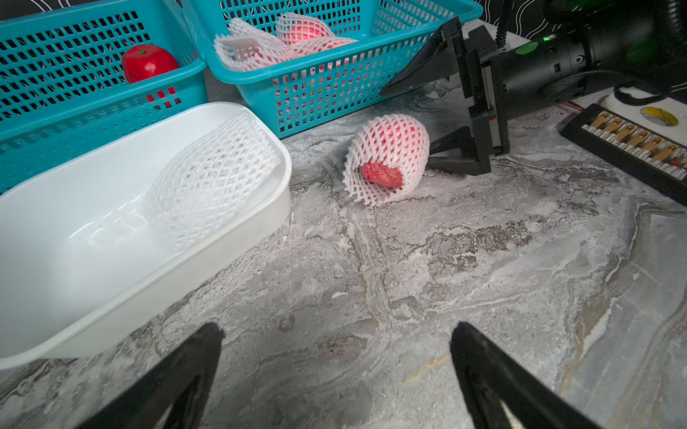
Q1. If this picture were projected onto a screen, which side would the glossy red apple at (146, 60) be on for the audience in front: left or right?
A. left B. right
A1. A. left

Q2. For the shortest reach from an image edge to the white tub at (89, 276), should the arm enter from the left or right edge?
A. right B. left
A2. B. left

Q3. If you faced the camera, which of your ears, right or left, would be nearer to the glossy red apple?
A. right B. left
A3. A. right

